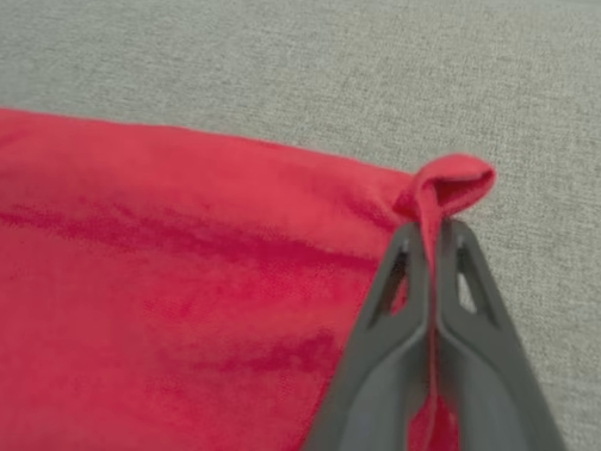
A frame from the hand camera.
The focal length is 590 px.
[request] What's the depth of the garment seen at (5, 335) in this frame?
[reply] 155 mm
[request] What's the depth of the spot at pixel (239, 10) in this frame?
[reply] 266 mm
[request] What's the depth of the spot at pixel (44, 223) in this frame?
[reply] 170 mm
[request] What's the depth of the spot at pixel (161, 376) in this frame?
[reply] 144 mm
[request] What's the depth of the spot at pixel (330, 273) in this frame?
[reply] 143 mm
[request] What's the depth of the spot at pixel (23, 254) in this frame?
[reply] 167 mm
